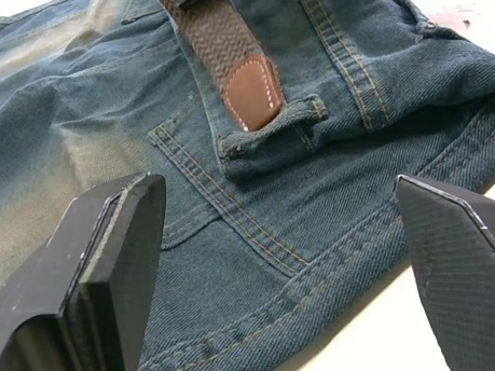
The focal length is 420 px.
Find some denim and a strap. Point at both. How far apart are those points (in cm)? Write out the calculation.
Denim: pixel (82, 91), depth ≈ 31.0 cm
Strap: pixel (214, 28), depth ≈ 24.5 cm
Offset across the image ≈ 10.5 cm
Depth offset = 31.0 - 24.5 = 6.5 cm
Total distance = √(offset across the image² + depth offset²) = √(10.5² + 6.5²) = 12.3 cm
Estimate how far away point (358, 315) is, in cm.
14.4
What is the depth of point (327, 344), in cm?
14.2
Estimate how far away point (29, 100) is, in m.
0.30
